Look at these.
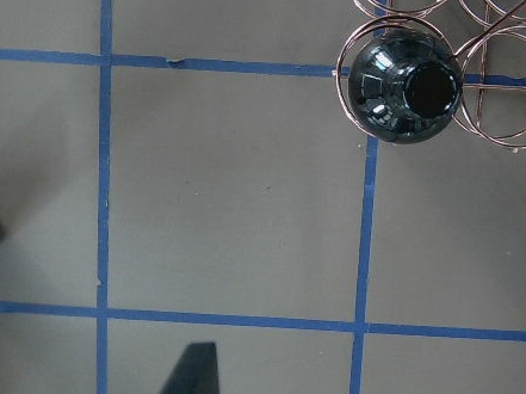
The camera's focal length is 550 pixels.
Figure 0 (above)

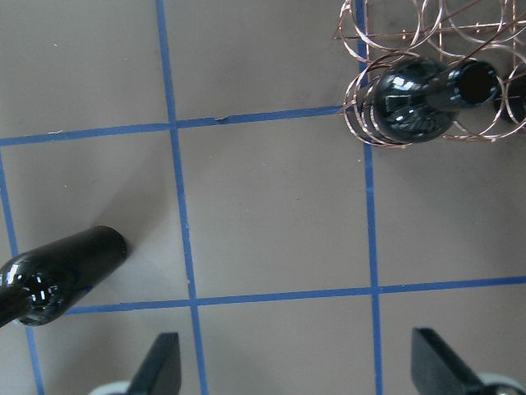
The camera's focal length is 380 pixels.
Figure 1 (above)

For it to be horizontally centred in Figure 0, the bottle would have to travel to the left.
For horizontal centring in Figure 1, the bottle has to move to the right.
